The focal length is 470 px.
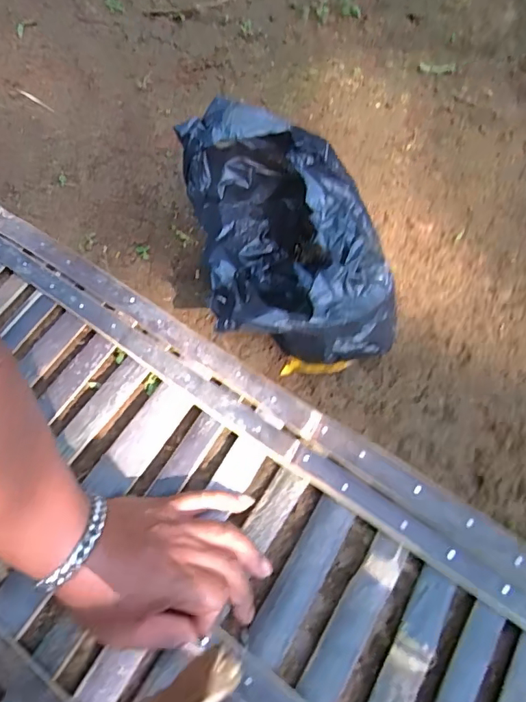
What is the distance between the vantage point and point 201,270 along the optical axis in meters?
0.490

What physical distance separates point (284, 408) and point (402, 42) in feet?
1.679

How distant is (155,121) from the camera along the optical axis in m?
0.570

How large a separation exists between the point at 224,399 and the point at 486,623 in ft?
0.832

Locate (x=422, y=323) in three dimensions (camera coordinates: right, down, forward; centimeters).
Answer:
(15.2, -2.8, 47.3)

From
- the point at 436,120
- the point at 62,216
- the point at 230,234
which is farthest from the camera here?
the point at 436,120

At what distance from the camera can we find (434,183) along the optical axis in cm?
53.5

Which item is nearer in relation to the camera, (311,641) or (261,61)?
(311,641)

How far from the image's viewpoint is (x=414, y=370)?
0.454m

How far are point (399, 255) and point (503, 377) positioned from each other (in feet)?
0.493

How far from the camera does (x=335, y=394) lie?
1.478 ft

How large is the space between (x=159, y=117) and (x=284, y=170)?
249mm

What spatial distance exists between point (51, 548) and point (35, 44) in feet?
2.243

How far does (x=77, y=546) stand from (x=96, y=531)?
0.015 meters

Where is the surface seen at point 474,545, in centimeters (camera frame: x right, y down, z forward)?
(15.8, 14.6, 38.8)

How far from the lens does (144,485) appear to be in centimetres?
41.2

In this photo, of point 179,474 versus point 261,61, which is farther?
point 261,61

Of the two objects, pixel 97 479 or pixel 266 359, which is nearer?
pixel 97 479

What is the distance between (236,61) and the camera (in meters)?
0.589

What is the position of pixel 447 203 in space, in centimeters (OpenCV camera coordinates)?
(19.8, -16.1, 52.4)

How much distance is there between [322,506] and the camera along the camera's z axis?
40.0 centimetres

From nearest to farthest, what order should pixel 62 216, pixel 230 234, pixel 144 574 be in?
1. pixel 144 574
2. pixel 230 234
3. pixel 62 216

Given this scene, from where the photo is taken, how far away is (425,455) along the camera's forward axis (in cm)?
43.1
